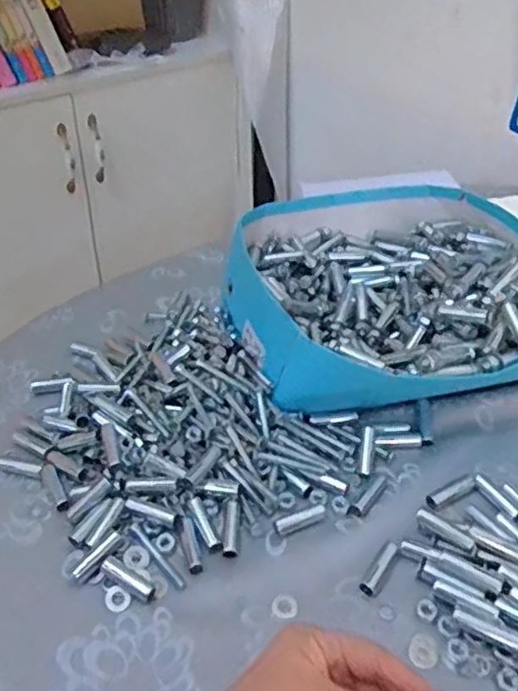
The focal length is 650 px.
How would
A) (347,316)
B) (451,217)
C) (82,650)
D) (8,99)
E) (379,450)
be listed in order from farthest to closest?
1. (8,99)
2. (451,217)
3. (347,316)
4. (379,450)
5. (82,650)

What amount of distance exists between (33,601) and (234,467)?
16.7 cm

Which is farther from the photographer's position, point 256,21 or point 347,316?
point 256,21

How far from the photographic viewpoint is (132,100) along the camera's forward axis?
4.019ft

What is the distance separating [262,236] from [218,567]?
0.339 metres

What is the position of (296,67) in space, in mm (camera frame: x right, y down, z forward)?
(75, -554, 1267)

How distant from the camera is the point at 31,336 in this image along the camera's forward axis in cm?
65.0

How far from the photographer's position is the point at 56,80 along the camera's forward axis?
1.155 m

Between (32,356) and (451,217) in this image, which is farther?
(451,217)

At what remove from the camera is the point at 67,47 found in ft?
3.738

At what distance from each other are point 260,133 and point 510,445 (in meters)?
0.959

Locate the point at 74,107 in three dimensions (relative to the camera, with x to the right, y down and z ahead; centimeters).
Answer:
(-34.6, -44.7, 116.8)

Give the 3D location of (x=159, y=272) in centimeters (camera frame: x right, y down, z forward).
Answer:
(-11.6, -8.6, 74.5)

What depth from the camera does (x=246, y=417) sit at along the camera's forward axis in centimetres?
54.2

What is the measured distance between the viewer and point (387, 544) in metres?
0.471

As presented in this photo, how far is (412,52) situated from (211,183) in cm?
49.7

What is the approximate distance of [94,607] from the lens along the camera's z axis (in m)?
0.441

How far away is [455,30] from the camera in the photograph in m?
0.959

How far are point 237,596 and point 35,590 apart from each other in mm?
138

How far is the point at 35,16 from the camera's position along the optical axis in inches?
42.55

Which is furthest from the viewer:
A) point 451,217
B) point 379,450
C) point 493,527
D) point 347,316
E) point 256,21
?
point 256,21

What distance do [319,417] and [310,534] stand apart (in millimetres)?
101
